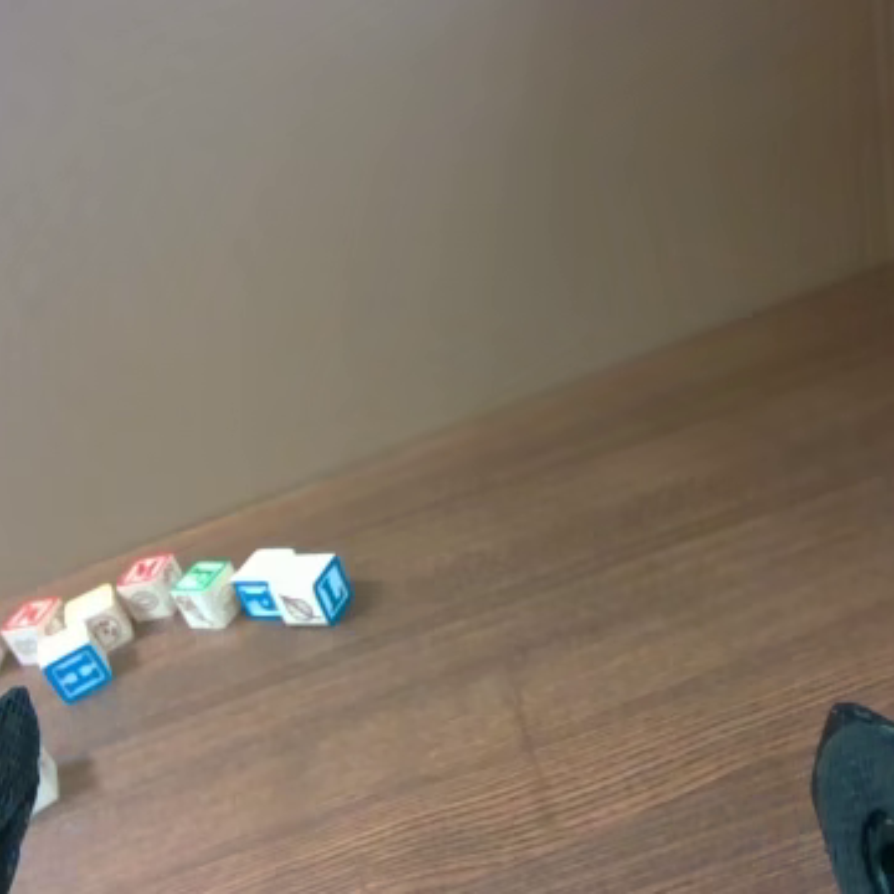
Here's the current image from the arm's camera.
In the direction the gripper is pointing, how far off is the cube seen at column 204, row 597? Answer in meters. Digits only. 0.327
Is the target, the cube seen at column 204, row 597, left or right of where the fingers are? left
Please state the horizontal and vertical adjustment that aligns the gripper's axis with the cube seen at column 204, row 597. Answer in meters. left: 0.135; down: 0.211
